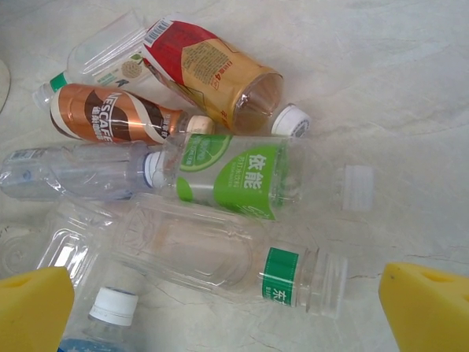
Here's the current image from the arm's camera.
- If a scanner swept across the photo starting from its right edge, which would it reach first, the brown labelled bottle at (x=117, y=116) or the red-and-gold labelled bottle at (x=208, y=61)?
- The red-and-gold labelled bottle.
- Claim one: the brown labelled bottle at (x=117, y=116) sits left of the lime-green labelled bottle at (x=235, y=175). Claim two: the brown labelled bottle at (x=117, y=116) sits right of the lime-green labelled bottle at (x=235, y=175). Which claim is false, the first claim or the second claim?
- The second claim.
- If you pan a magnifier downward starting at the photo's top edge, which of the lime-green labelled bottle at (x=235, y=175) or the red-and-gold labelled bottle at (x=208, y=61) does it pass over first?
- The red-and-gold labelled bottle.
